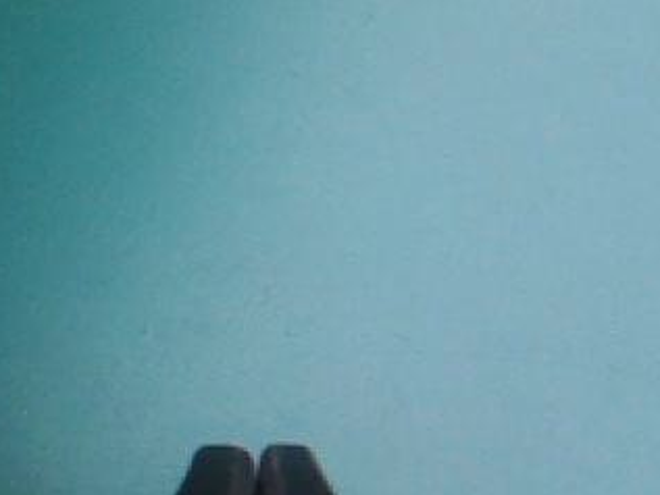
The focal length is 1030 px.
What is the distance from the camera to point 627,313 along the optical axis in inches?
14.05

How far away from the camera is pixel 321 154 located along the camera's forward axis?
14.31 inches

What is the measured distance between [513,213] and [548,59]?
6.1cm

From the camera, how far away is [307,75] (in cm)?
37.2

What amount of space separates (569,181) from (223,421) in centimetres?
14.7

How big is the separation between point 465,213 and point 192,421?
118 mm

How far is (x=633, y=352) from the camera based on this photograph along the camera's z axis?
0.353 m

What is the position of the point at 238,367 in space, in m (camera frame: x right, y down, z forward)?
(-0.030, 0.040, 0.338)

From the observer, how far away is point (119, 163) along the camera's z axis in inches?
14.01

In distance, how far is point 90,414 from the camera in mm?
329

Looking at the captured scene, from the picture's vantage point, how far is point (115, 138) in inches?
14.12

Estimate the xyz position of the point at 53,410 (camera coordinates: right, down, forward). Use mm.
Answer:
(-90, 53, 328)

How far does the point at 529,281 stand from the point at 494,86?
2.88 inches

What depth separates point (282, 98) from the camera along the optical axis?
1.210 feet

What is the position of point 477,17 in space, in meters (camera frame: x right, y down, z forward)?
(0.054, -0.084, 0.385)

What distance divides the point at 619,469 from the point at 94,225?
0.624 feet

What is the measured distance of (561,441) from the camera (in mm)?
342

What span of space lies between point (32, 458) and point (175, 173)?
108 mm
